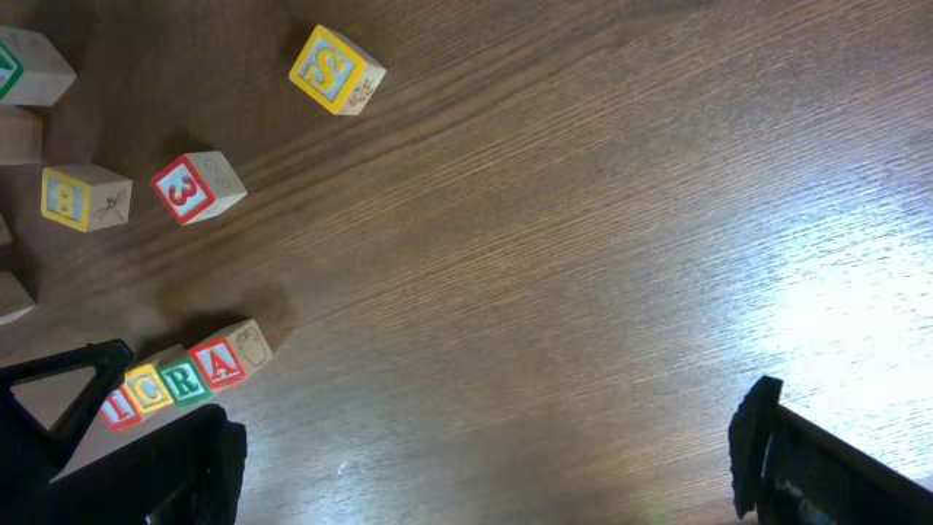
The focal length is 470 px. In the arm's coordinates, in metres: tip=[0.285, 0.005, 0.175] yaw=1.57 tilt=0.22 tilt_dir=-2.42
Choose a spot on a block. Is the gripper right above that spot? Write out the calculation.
Block: at (336, 73)
Where the gripper would land: (511, 239)
Offset right in the image ≈ -0.085 m
Offset up in the image ≈ 0.087 m
Image right, in the arm's axes = (cos(yaw), sin(yaw)) = (cos(1.57), sin(1.57)) = (0.001, 1.000)
Image up, in the arm's axes = (-sin(yaw), cos(yaw)) = (-1.000, 0.001)
Move = offset right * image right + offset up * image up = -0.085 * (0.001, 1.000) + 0.087 * (-1.000, 0.001) = (-0.087, -0.085) m
Goal = tip + move = (0.285, 0.005) + (-0.087, -0.085) = (0.198, -0.080) m
Distance to move = sqrt((-0.087)^2 + (-0.085)^2) = 0.122 m
Lined up (within 0.02 m)? 0.122 >= 0.02, so no
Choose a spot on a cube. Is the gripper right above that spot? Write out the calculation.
Cube: at (198, 187)
Where the gripper would land: (511, 239)
Offset right in the image ≈ -0.169 m
Offset up in the image ≈ 0.030 m
Image right, in the arm's axes = (cos(yaw), sin(yaw)) = (cos(1.57), sin(1.57)) = (0.001, 1.000)
Image up, in the arm's axes = (-sin(yaw), cos(yaw)) = (-1.000, 0.001)
Move = offset right * image right + offset up * image up = -0.169 * (0.001, 1.000) + 0.030 * (-1.000, 0.001) = (-0.030, -0.169) m
Goal = tip + move = (0.285, 0.005) + (-0.030, -0.169) = (0.255, -0.164) m
Distance to move = sqrt((-0.030)^2 + (-0.169)^2) = 0.172 m
Lined up (within 0.02 m)? 0.172 >= 0.02, so no
